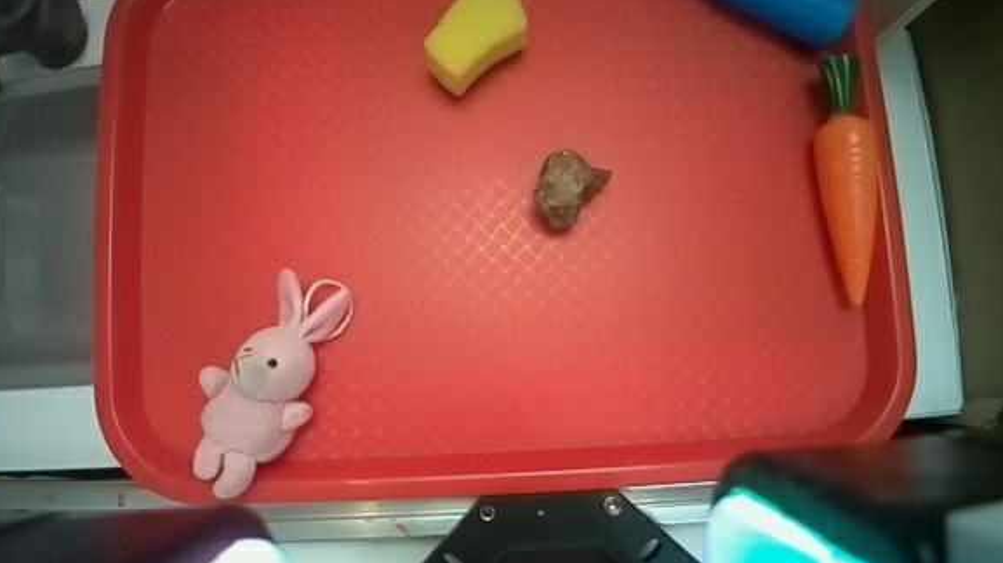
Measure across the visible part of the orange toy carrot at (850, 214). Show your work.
True size ~ 13.6 cm
Opposite edges: (836, 57), (859, 302)
Apparent size = sqrt((859 - 836)**2 + (302 - 57)**2) = 246 px
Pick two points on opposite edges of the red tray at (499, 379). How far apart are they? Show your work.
True size ~ 43.2 cm
Opposite edges: (96, 221), (895, 182)
Apparent size = sqrt((895 - 96)**2 + (221 - 182)**2) = 800 px
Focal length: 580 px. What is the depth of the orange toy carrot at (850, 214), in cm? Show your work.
Depth = focal length * true size / apparent size = 580 * 13.6 / 246 = 32.1 cm
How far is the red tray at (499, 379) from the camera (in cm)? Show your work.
Depth = focal length * true size / apparent size = 580 * 43.2 / 800 = 31.3 cm
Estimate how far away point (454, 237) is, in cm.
31.3
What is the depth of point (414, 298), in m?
0.311
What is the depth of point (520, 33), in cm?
30.2
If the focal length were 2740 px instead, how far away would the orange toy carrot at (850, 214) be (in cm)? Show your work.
Depth = focal length * true size / apparent size = 2740 * 13.6 / 246 = 151.5 cm
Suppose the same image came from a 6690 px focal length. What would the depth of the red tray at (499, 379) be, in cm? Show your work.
Depth = focal length * true size / apparent size = 6690 * 43.2 / 800 = 361.3 cm
